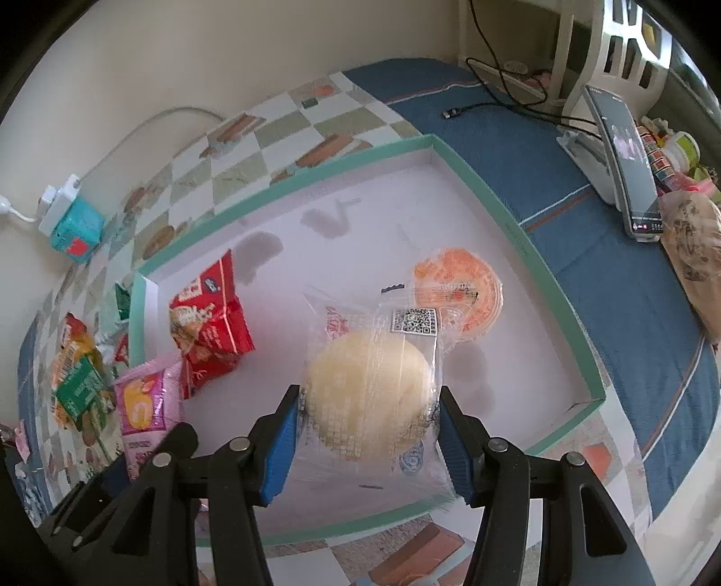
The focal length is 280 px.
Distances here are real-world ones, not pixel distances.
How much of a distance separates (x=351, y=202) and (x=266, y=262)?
81mm

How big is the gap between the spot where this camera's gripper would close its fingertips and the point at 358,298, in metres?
0.07

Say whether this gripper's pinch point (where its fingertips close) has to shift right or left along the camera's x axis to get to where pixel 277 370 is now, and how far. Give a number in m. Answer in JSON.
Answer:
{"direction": "left", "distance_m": 0.057}

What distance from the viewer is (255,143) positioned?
0.27 metres

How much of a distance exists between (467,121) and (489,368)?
26.2 cm

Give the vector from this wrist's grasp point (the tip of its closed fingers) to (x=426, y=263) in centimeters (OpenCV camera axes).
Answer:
(2.9, -6.3, 0.4)

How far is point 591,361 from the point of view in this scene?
4.63 inches

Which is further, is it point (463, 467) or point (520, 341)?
point (520, 341)

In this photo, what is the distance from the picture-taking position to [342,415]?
98mm

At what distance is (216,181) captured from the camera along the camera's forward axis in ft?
0.83

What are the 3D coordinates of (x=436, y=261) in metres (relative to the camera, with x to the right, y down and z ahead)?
(0.036, -0.028, 0.133)

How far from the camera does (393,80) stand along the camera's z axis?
28.4 centimetres

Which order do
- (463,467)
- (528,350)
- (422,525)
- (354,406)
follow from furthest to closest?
(528,350) → (422,525) → (354,406) → (463,467)

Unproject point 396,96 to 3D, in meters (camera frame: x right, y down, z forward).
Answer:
(0.040, -0.276, 0.264)

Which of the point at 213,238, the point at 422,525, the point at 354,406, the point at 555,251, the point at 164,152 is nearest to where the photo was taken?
the point at 354,406

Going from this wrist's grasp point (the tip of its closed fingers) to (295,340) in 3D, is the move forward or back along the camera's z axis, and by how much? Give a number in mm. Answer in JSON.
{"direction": "forward", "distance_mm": 45}

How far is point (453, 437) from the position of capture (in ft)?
0.27

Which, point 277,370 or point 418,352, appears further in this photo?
point 277,370

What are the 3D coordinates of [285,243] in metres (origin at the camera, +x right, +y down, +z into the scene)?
(-0.061, -0.057, 0.202)

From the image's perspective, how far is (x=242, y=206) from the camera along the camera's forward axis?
0.19 meters

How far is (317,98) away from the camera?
28.4 cm

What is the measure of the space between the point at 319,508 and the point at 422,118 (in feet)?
1.18

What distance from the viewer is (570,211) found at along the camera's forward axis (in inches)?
7.14

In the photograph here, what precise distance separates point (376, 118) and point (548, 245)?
0.717 feet

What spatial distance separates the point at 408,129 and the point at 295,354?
24.0 centimetres

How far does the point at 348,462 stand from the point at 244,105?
47.6 centimetres
